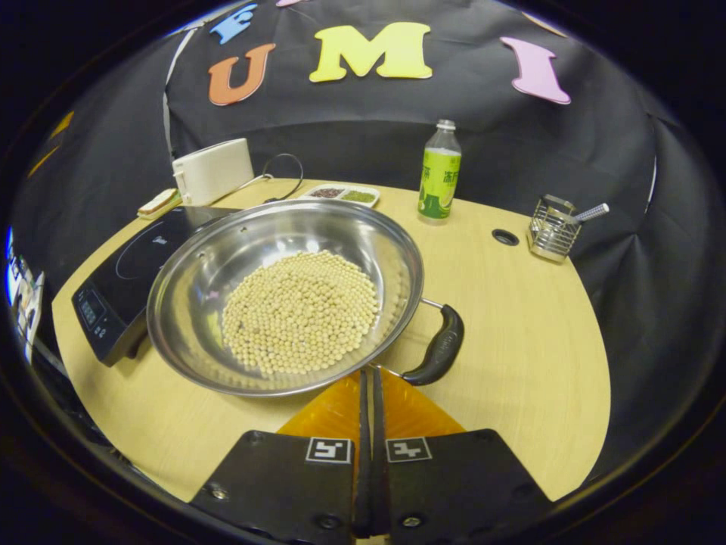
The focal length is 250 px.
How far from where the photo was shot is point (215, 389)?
113 mm

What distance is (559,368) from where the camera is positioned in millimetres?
183

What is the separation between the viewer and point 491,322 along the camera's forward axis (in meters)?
0.24

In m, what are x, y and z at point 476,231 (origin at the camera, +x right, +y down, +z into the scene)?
(0.210, -0.088, 0.409)

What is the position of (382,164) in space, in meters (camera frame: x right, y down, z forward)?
(0.055, -0.354, 0.639)

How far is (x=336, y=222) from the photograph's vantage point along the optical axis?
28.2cm

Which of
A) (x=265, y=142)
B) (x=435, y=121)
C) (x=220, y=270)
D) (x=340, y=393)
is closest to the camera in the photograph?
(x=340, y=393)

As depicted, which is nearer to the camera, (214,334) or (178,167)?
(214,334)

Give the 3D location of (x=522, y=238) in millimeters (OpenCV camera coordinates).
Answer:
(312, -79, 396)

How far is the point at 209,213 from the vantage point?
1.226ft

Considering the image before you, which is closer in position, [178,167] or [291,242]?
[291,242]

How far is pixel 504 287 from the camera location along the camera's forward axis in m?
0.29

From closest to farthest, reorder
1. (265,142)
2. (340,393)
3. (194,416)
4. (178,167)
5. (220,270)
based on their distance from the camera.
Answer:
(340,393)
(194,416)
(220,270)
(178,167)
(265,142)

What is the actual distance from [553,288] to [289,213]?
39.6cm

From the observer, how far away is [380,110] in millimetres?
531

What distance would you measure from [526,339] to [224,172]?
2.419 ft

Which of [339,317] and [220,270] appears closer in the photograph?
[339,317]

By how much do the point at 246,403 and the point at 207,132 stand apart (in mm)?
1018

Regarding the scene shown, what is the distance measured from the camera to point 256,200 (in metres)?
0.52

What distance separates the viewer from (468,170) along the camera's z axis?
569 millimetres

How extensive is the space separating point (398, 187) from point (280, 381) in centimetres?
65.6

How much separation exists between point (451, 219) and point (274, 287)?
358 millimetres

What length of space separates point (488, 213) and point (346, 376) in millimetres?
503
